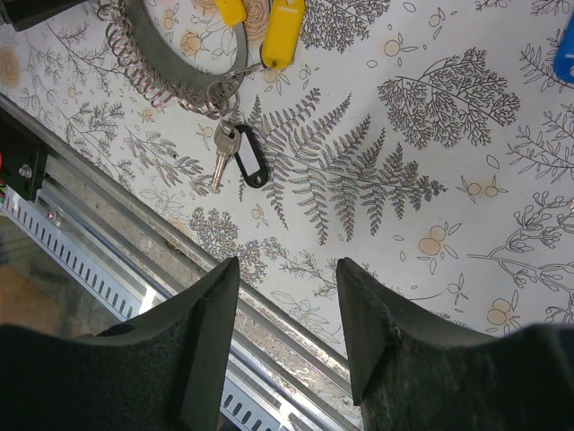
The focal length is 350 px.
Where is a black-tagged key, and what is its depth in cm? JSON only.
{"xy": [249, 159], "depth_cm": 25.8}
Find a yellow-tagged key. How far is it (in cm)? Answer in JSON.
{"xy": [285, 20], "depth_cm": 22.4}
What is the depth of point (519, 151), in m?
0.190
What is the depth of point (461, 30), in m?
0.190
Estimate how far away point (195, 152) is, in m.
0.280
